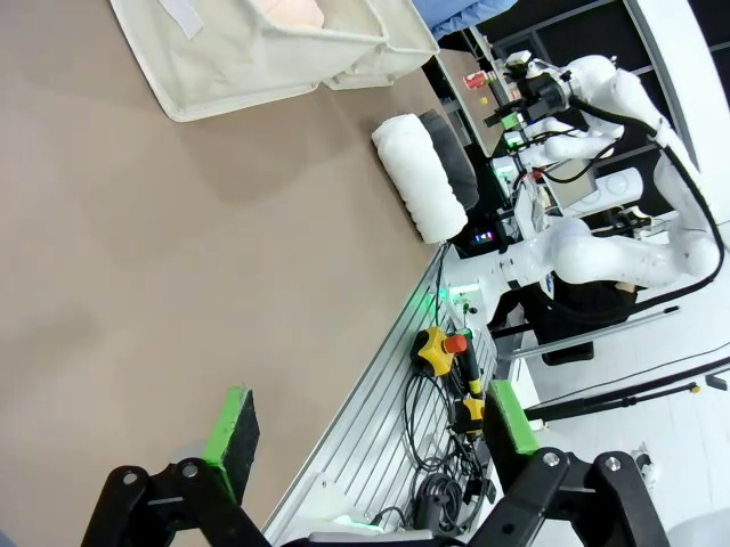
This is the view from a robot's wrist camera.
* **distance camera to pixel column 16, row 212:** 0.201 metres
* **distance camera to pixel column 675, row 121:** 3.047 metres
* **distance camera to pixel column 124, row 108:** 0.291 metres
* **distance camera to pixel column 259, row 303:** 0.364 metres
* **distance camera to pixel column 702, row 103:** 2.707 metres
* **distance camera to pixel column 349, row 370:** 0.441 metres
